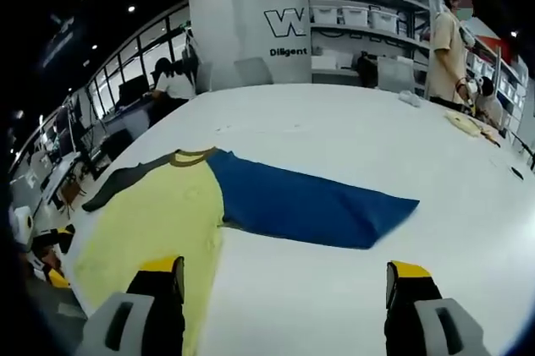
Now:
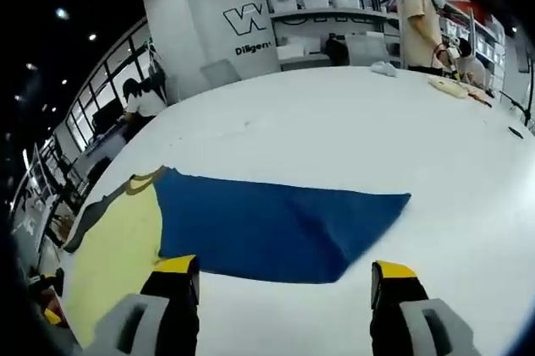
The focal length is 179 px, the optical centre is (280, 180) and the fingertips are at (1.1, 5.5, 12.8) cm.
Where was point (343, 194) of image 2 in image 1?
[372, 193]
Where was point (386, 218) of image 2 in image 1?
[399, 215]
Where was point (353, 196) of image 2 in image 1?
[379, 195]
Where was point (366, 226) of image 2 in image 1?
[383, 219]
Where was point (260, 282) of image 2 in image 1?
[301, 248]
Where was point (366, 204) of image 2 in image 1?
[386, 203]
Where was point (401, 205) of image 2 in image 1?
[410, 208]
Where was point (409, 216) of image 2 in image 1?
[415, 218]
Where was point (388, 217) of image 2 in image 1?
[401, 214]
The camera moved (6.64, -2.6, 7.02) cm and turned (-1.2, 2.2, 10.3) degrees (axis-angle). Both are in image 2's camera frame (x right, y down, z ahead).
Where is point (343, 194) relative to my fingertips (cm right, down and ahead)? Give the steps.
Match in image 1: (372, 193)
Lens distortion: too large to triangulate
Depth ≈ 19.3 cm
Right of the camera ≈ 7.0 cm
Down from the camera ≈ 1.6 cm
From the fingertips = (right, down, depth) - fingertips = (7.0, 1.6, 19.3) - (1.1, 5.5, 12.8) = (5.9, -3.9, 6.5) cm
If I closed now, would that point be between the fingertips? no
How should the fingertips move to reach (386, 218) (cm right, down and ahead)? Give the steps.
Match in image 1: (399, 215)
Lens distortion: too large to triangulate
Depth ≈ 15.8 cm
Right of the camera ≈ 10.8 cm
Down from the camera ≈ 3.9 cm
From the fingertips = (right, down, depth) - fingertips = (10.8, 3.9, 15.8) - (1.1, 5.5, 12.8) = (9.7, -1.6, 3.0) cm
If I closed now, would that point be between the fingertips? no
